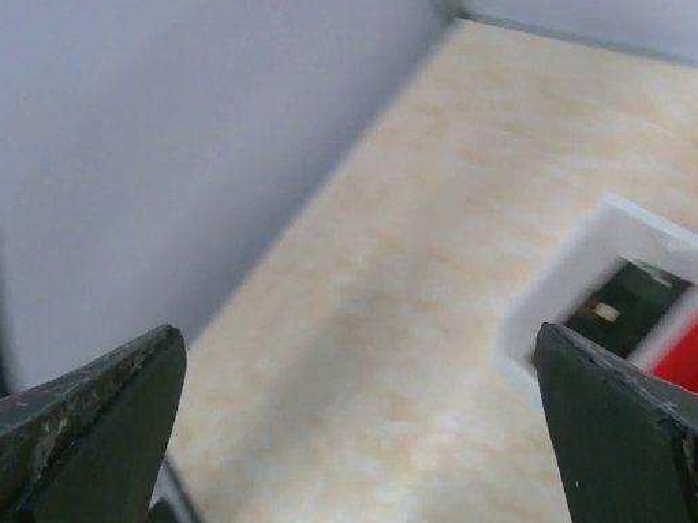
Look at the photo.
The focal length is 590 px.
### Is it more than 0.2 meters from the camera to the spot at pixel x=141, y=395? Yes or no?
No

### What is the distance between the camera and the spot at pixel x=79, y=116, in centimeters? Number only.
67.1

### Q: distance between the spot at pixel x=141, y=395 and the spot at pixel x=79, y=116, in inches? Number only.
25.1

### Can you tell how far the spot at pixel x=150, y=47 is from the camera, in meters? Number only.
0.678

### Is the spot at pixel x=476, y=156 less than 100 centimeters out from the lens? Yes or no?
Yes

